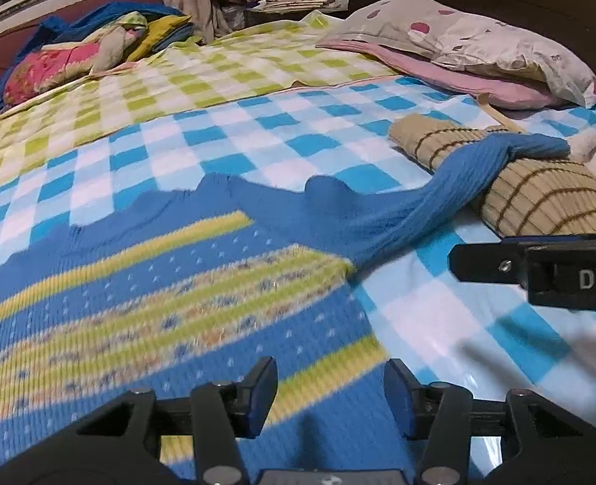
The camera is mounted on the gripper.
From the viewpoint of this photo, the surface at (351, 361) is 8.7 in away.
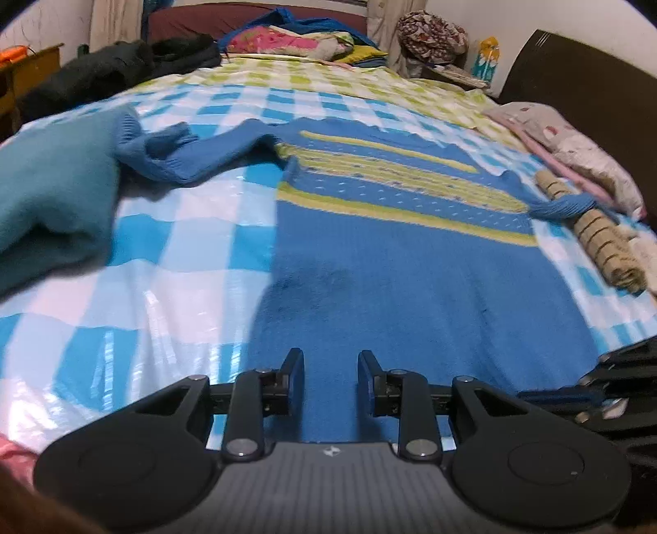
From the viewpoint of this photo, the surface at (406, 145) is 17.2 in away.
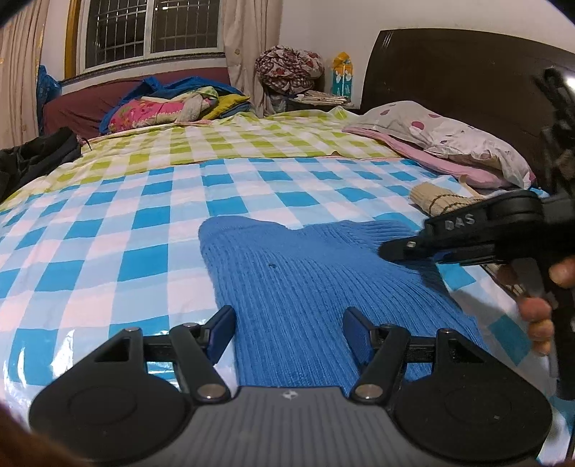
From the viewpoint of this photo, the surface at (260, 433) is 1.8 in away.
